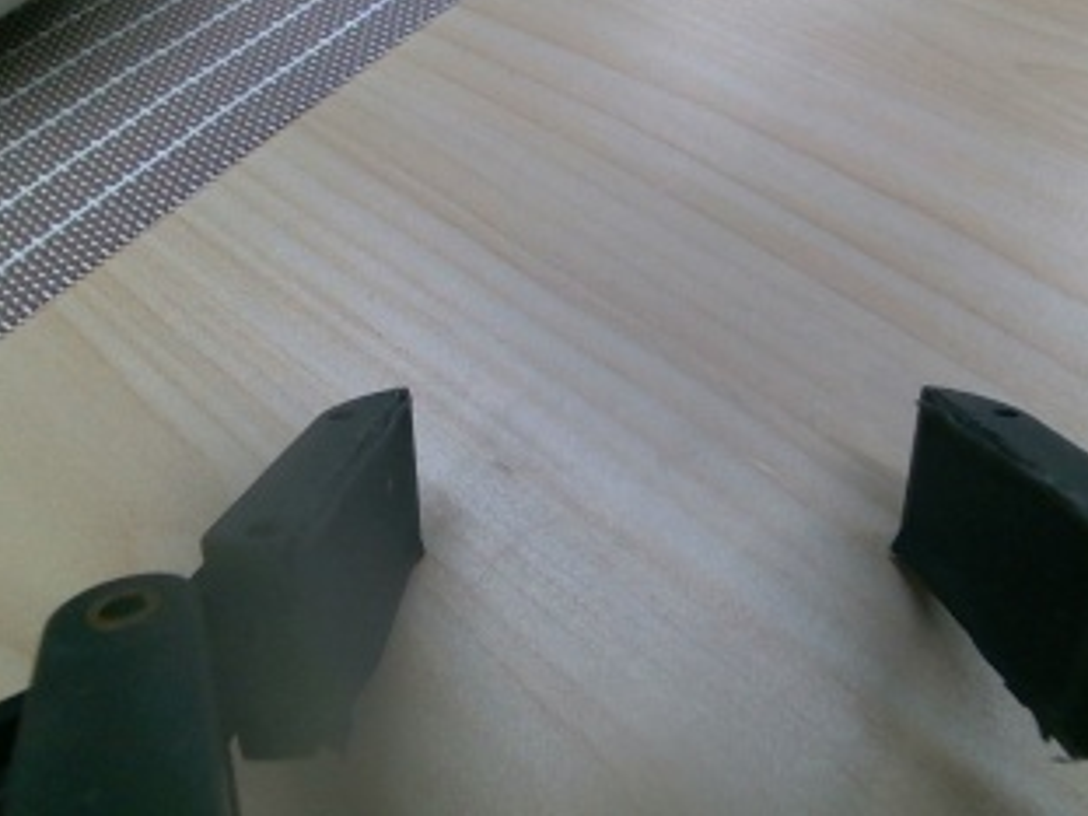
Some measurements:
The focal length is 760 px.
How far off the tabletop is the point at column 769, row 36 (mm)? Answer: 0 millimetres
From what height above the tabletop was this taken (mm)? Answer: 102 millimetres
